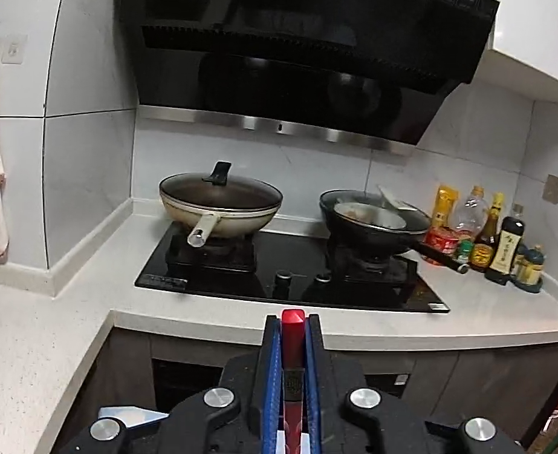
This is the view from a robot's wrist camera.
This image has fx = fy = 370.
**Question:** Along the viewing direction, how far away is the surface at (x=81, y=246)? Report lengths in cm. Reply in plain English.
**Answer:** From the lens, the surface at (x=81, y=246) is about 79.8 cm away.

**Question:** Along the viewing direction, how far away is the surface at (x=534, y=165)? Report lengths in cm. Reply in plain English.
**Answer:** From the lens, the surface at (x=534, y=165) is about 118.9 cm away.

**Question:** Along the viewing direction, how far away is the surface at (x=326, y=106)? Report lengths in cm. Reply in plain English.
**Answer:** From the lens, the surface at (x=326, y=106) is about 105.9 cm away.

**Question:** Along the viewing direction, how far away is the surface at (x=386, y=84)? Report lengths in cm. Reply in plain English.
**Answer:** From the lens, the surface at (x=386, y=84) is about 98.2 cm away.

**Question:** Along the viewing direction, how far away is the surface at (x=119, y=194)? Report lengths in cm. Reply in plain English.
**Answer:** From the lens, the surface at (x=119, y=194) is about 108.3 cm away.

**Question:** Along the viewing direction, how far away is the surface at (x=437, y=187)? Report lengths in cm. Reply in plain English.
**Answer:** From the lens, the surface at (x=437, y=187) is about 127.5 cm away.

